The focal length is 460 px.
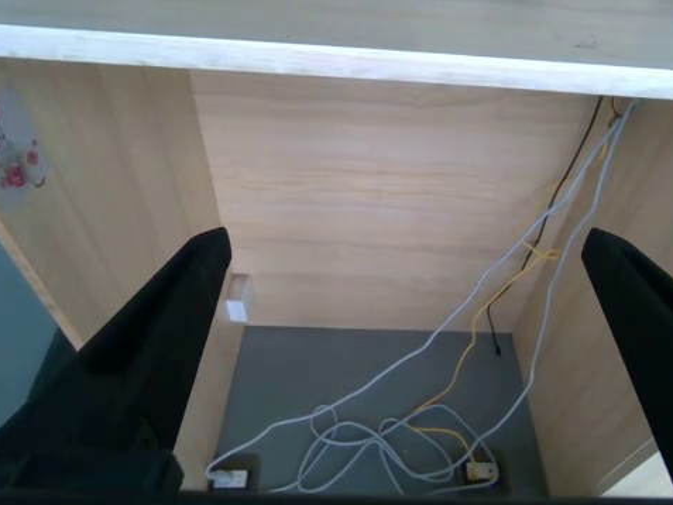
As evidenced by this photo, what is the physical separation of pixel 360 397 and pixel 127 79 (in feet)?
2.694

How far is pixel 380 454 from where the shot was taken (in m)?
1.040

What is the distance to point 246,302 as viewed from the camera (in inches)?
42.92

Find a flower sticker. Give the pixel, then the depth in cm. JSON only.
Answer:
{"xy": [7, 147], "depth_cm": 40.8}

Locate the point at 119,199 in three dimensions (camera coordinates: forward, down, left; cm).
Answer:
(58.4, -6.1, 25.3)

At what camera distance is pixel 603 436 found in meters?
0.799

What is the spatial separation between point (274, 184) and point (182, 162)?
0.655 ft

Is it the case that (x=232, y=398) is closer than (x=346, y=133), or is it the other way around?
(x=346, y=133)

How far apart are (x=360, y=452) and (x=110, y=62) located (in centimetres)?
95.2

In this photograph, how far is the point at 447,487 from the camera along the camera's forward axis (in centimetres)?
101.3

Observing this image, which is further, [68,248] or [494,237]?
[494,237]

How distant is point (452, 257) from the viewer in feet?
3.484

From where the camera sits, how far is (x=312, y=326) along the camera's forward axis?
1.252 meters

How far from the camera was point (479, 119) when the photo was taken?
0.822m

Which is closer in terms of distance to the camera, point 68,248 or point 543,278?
point 68,248

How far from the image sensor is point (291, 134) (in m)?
0.860

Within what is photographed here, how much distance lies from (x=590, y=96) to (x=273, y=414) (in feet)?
3.006

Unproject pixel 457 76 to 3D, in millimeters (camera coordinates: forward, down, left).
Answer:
(275, -102, -72)
